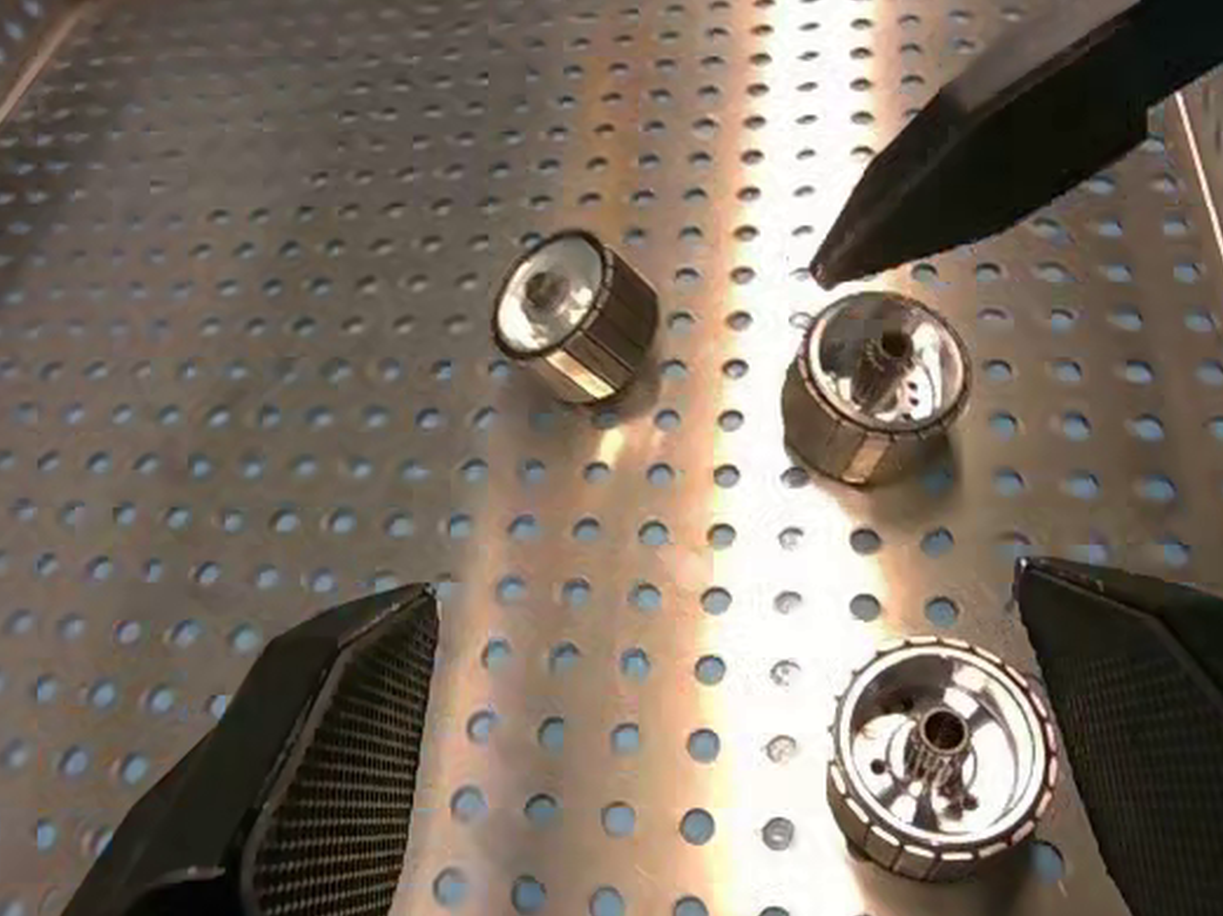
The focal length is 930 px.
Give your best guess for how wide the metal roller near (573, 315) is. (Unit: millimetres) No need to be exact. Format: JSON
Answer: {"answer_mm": 51}
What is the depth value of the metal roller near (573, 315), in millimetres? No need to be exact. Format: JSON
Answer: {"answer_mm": 268}
